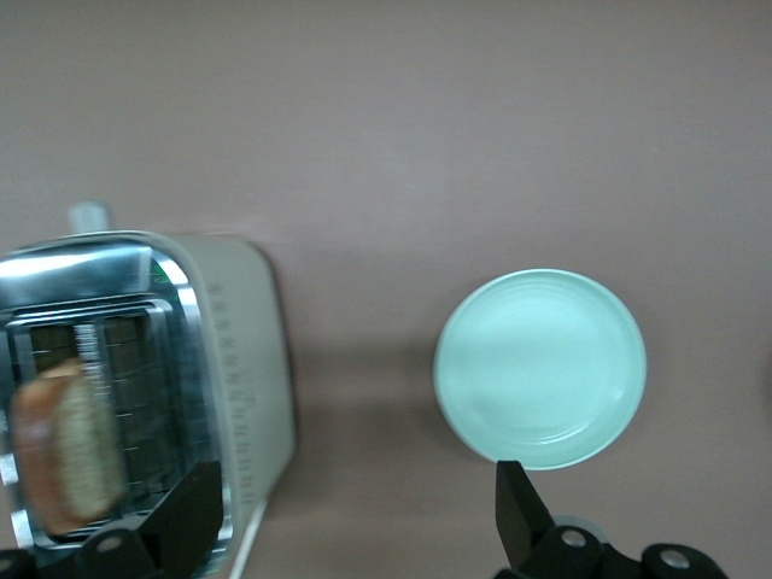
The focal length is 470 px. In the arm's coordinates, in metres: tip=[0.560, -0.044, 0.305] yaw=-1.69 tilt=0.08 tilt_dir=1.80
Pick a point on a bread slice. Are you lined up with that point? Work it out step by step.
Bread slice: pixel (63, 428)
Where the gripper would land: (402, 320)
Offset right in the image: about -0.197 m
Offset up in the image: about -0.029 m
Image right, in the arm's axes = (cos(yaw), sin(yaw)) = (cos(-1.69), sin(-1.69)) = (-0.119, -0.993)
Image up, in the arm's axes = (-sin(yaw), cos(yaw)) = (0.993, -0.119)
Move = offset right * image right + offset up * image up = -0.197 * (-0.119, -0.993) + (-0.029) * (0.993, -0.119) = (-0.005, 0.199) m
Goal = tip + move = (0.560, -0.044) + (-0.005, 0.199) = (0.555, 0.155) m
Length of the move = sqrt((-0.005)^2 + 0.199^2) = 0.199 m
Lined up (within 0.02 m)? 0.199 >= 0.02, so no
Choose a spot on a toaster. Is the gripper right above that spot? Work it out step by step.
Toaster: pixel (164, 322)
Where the gripper would land: (402, 320)
Offset right in the image: about -0.145 m
Offset up in the image: about 0.031 m
Image right, in the arm's axes = (cos(yaw), sin(yaw)) = (cos(-1.69), sin(-1.69)) = (-0.119, -0.993)
Image up, in the arm's axes = (-sin(yaw), cos(yaw)) = (0.993, -0.119)
Move = offset right * image right + offset up * image up = -0.145 * (-0.119, -0.993) + 0.031 * (0.993, -0.119) = (0.048, 0.140) m
Goal = tip + move = (0.560, -0.044) + (0.048, 0.140) = (0.608, 0.096) m
Length of the move = sqrt(0.048^2 + 0.140^2) = 0.148 m
Lined up (within 0.02 m)? 0.148 >= 0.02, so no
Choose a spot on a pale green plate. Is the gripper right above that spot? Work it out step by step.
Pale green plate: pixel (539, 361)
Where the gripper would land: (402, 320)
Offset right in the image: about 0.138 m
Offset up in the image: about -0.043 m
Image right, in the arm's axes = (cos(yaw), sin(yaw)) = (cos(-1.69), sin(-1.69)) = (-0.119, -0.993)
Image up, in the arm's axes = (-sin(yaw), cos(yaw)) = (0.993, -0.119)
Move = offset right * image right + offset up * image up = 0.138 * (-0.119, -0.993) + (-0.043) * (0.993, -0.119) = (-0.059, -0.132) m
Goal = tip + move = (0.560, -0.044) + (-0.059, -0.132) = (0.501, -0.176) m
Length of the move = sqrt((-0.059)^2 + (-0.132)^2) = 0.145 m
Lined up (within 0.02 m)? 0.145 >= 0.02, so no
